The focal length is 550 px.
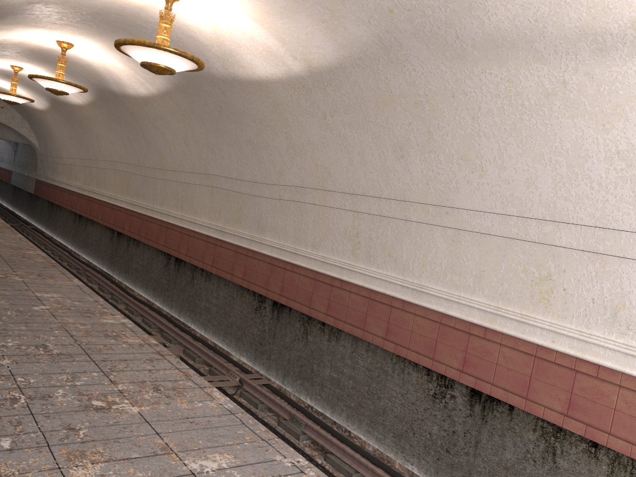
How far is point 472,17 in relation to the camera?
462 cm

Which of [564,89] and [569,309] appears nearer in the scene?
[564,89]

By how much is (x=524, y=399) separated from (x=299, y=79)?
4.61m

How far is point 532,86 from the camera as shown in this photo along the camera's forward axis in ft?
15.7

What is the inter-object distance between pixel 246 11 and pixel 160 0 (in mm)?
1203

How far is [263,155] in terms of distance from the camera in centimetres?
906

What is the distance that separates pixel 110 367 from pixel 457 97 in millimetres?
4303

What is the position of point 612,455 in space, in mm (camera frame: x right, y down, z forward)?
(2605, 1923, 4878)

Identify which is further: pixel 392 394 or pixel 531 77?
pixel 392 394

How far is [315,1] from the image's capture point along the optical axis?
549cm

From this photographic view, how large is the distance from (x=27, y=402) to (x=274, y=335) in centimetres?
505

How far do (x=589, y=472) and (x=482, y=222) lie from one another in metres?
2.57

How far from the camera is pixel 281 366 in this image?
880cm

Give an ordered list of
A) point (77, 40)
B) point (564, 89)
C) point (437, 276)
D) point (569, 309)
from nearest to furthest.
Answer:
point (564, 89) → point (569, 309) → point (437, 276) → point (77, 40)

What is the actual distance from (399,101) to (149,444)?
4.24m

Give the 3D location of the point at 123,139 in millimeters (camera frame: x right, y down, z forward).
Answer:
(-5002, -2553, 14195)

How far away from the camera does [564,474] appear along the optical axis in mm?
5180

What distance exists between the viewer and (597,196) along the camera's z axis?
15.9 feet

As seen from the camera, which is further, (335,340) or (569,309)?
(335,340)

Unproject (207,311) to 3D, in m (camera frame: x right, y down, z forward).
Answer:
(-2.18, 1.44, 10.88)

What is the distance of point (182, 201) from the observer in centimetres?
1205

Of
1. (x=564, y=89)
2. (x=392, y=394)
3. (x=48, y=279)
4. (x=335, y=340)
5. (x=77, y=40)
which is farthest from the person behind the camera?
(x=77, y=40)

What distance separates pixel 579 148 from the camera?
4793 millimetres
